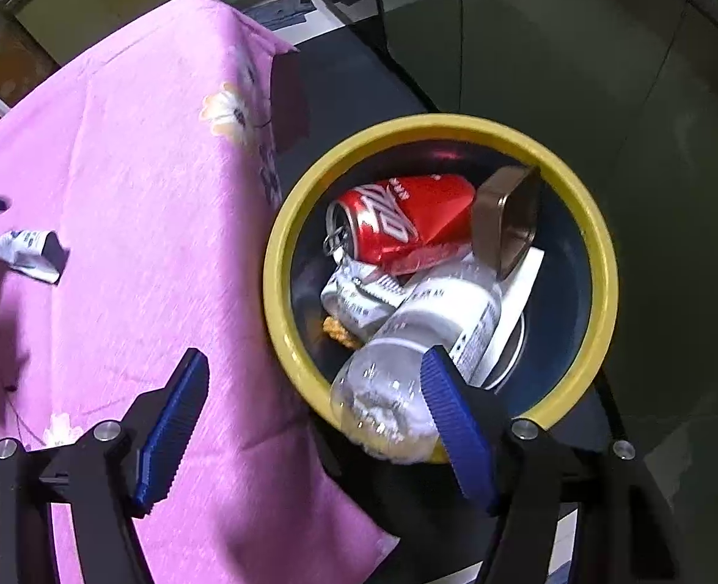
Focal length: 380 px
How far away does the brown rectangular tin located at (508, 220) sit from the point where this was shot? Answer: 0.234m
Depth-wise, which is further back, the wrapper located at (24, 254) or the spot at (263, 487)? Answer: the wrapper located at (24, 254)
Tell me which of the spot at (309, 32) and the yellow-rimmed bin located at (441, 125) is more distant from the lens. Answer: the spot at (309, 32)
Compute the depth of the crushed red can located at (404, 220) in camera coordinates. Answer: 0.259m
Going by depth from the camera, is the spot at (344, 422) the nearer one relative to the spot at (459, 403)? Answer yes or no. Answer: no
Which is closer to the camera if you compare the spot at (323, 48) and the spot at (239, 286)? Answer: the spot at (239, 286)
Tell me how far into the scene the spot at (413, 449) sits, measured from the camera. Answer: 0.172m
